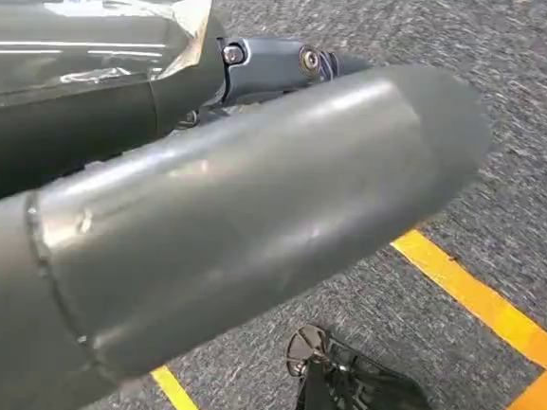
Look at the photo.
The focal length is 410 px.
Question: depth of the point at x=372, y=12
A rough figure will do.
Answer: About 70 cm.

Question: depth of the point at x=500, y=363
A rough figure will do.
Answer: About 58 cm.

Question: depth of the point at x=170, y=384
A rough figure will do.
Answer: About 84 cm.

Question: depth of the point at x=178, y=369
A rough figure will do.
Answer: About 84 cm.

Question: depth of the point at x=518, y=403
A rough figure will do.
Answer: About 57 cm.

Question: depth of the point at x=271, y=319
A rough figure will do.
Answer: About 76 cm.

